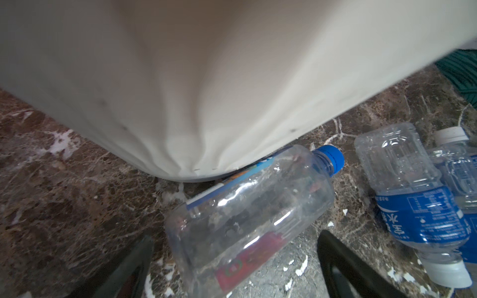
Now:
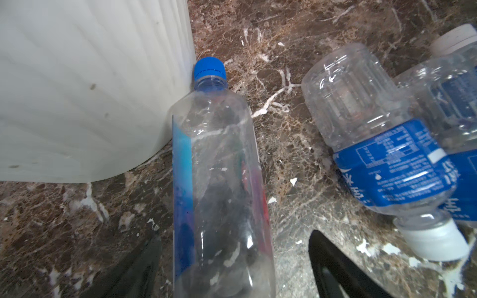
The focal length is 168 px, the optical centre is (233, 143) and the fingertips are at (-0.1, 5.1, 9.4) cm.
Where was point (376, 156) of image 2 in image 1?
[422, 205]
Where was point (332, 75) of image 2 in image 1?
[391, 141]
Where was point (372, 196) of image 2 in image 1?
[413, 234]
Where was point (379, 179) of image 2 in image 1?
[423, 223]
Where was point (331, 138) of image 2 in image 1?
[384, 184]
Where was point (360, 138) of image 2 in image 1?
[409, 190]
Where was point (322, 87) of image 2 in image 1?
[383, 146]
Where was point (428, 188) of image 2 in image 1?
[457, 235]
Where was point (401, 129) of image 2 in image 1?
[441, 191]
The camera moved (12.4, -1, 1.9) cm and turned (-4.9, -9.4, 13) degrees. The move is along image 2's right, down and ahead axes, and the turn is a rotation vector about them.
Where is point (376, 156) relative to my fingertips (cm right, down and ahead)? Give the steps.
Same point in image 1: (422, 205)
Lens distortion: small
Corrected for the turn = (422, 205) rotated by (4.9, 9.4, -13) degrees = (505, 145)
Parallax in x = 505 - 376 = 129 px
Pixels from centre = 505 - 233 = 272 px
Depth = (focal length · move right - pixels from centre · move ahead) / parallax = (168 · 12.4 - 272 · 1.9) / 129 = (2083.2 - 516.8) / 129 = 1566.4 / 129 = 12.1 cm
Right of the camera = (x - centre x) · depth / focal length = (376 - 233) · 12.1 / 168 = 10.3 cm
Down from the camera = (y - centre y) · depth / focal length = (156 - 143) · 12.1 / 168 = 0.9 cm
Offset = (right, down, depth) - fingertips = (10.3, 0.9, 12.1) - (-0.1, 5.1, 9.4) = (10.4, -4.2, 2.7) cm
Would closing now pinch that exact spot? no
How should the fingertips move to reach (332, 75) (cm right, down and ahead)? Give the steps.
Same point in image 1: (391, 141)
Lens distortion: small
Corrected for the turn = (391, 141) rotated by (4.9, 9.4, -13) degrees = (449, 78)
Parallax in x = 449 - 332 = 117 px
Pixels from centre = 449 - 233 = 216 px
Depth = (focal length · move right - pixels from centre · move ahead) / parallax = (168 · 12.4 - 216 · 1.9) / 117 = (2083.2 - 410.4) / 117 = 1672.8 / 117 = 14.3 cm
Right of the camera ≈ 8.4 cm
Down from the camera ≈ -5.4 cm
Offset = (right, down, depth) - fingertips = (8.4, -5.4, 14.3) - (-0.1, 5.1, 9.4) = (8.5, -10.5, 4.9) cm
Would closing now pinch that exact spot? no
